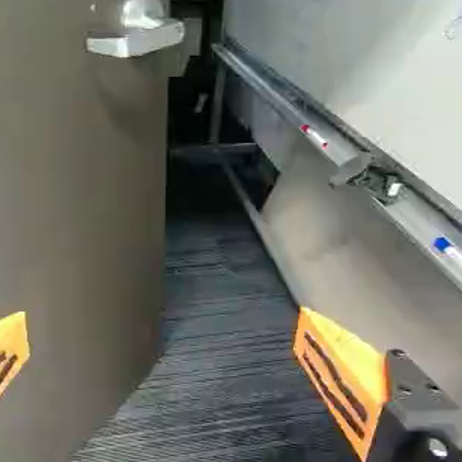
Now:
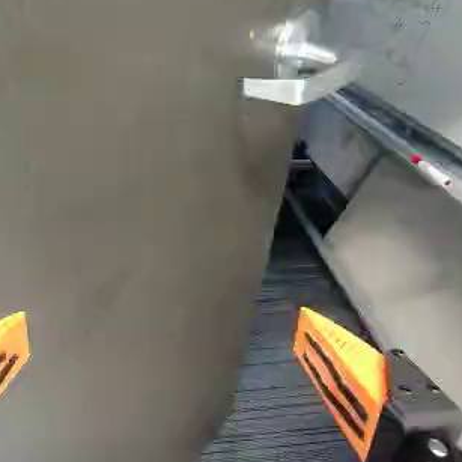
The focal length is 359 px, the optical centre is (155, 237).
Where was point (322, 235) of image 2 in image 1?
[258, 209]
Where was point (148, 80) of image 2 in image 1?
[0, 34]
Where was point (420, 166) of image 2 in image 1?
[308, 133]
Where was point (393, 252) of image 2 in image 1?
[309, 216]
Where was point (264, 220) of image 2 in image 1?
[151, 165]
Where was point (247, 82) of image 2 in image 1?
[89, 41]
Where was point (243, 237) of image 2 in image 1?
[129, 175]
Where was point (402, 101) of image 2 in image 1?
[302, 80]
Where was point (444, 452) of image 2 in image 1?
on the gripper
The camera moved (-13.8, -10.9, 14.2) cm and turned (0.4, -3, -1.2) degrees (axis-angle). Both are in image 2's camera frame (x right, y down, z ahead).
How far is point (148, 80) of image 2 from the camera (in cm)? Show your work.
In image 1: (0, 34)
Lens distortion: small
Corrected for the turn = (0, 34) rotated by (-0.4, 3, 1.2) degrees = (26, 38)
Shift in x = 26 − 148 = -122 px
Pixels from centre = 26 − 155 = -129 px
Depth = (focal length × move right − pixels from centre × move ahead) ÷ shift = (359 × (-13.8) − (-129) × 14.2) ÷ (-122) = (-4954.2 − (-1831.8)) ÷ (-122) = -3122.4 ÷ (-122) = 25.6 cm
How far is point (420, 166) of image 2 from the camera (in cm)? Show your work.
In image 1: (308, 133)
Lens distortion: small
Corrected for the turn = (308, 133) rotated by (-0.4, 3, 1.2) degrees = (333, 137)
Shift in x = 333 − 420 = -87 px
Pixels from centre = 333 − 155 = 178 px
Depth = (focal length × move right − pixels from centre × move ahead) ÷ shift = (359 × (-13.8) − 178 × 14.2) ÷ (-87) = (-4954.2 − 2527.6) ÷ (-87) = -7481.8 ÷ (-87) = 86.0 cm
